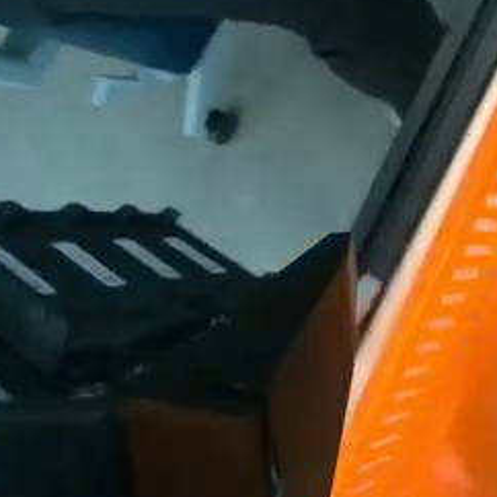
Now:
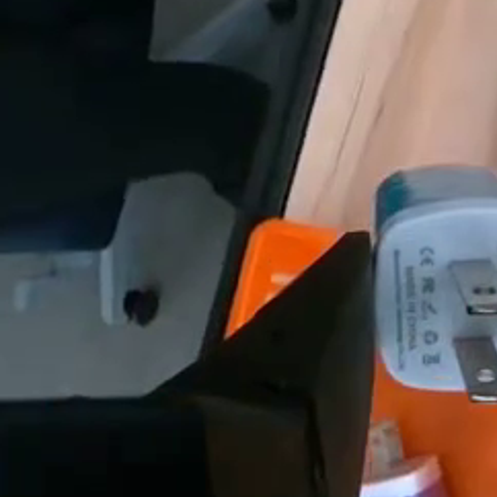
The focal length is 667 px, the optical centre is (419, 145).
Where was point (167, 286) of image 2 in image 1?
[248, 115]
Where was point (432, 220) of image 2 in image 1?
out of view
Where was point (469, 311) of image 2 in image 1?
out of view
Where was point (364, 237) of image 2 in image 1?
on the gripper
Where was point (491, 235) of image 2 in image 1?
out of view
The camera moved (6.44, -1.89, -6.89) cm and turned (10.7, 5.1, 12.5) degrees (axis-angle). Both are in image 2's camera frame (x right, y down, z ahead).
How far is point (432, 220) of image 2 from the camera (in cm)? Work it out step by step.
Match in image 1: out of view, so can't triangulate
Depth ≈ 10.6 cm
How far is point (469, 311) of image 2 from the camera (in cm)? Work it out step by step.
Match in image 1: out of view, so can't triangulate
Depth ≈ 10.6 cm
